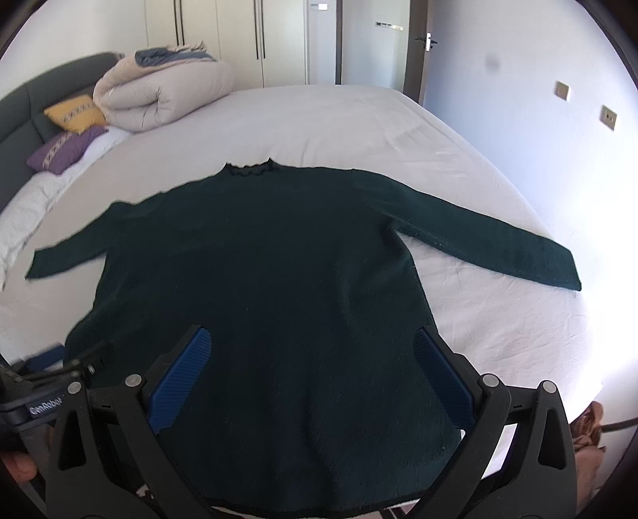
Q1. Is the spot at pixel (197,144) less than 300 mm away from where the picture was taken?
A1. No.

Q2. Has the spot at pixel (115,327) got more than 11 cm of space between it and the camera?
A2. Yes.

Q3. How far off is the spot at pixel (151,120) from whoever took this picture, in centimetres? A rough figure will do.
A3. 106 cm.

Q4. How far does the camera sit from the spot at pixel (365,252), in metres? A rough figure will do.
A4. 0.34 m.

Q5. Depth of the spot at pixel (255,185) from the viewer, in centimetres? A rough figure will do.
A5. 46 cm.

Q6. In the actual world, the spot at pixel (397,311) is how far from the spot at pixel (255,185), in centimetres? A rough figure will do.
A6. 35 cm.

